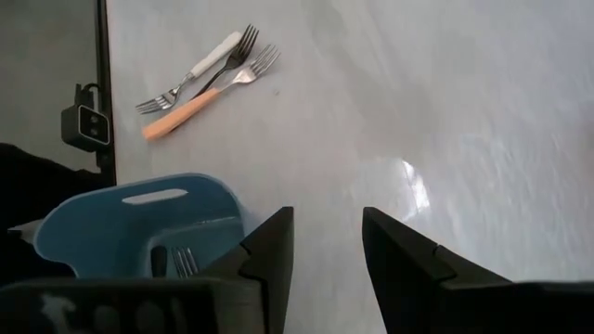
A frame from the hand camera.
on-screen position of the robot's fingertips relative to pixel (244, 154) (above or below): Below.
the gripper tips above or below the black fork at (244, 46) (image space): Below.
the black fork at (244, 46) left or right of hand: Left.
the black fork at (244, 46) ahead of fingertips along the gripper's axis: 33.8cm.
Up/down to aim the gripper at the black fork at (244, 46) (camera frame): Up.
